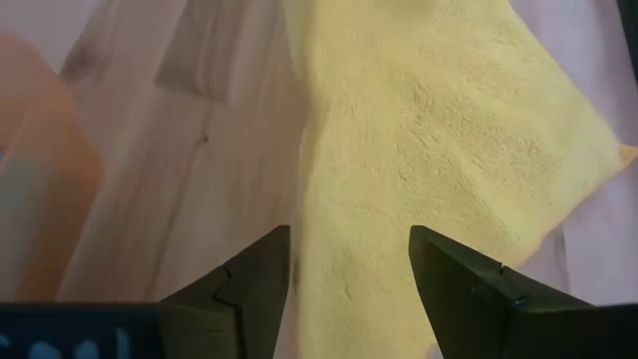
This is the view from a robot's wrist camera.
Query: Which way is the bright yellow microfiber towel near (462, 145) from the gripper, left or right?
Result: right
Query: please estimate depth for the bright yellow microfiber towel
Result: 7.9in
